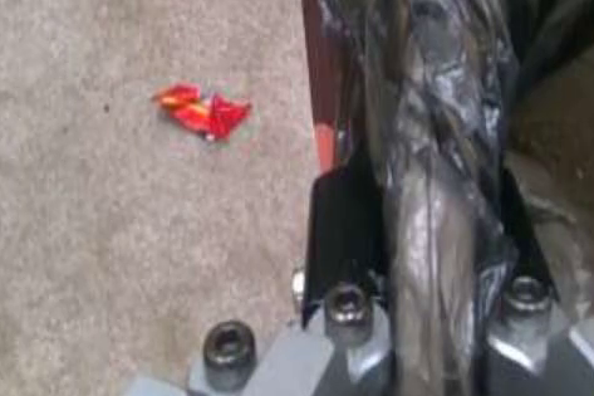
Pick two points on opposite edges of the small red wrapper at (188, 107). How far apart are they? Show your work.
Real size ≈ 7.0 cm
Endpoints: (155, 96), (239, 125)
Size in pixels = √((239 - 155)² + (125 - 96)²) = 89 px
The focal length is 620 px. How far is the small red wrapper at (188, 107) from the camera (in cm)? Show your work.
Distance = focal length × real size / size in pixels = 620 × 7.0 / 89 = 48.8 cm
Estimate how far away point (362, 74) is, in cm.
13.3
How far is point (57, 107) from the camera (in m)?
0.48
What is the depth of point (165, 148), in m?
0.49
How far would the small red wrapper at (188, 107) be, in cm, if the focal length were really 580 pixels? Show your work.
Distance = focal length × real size / size in pixels = 580 × 7.0 / 89 = 45.6 cm
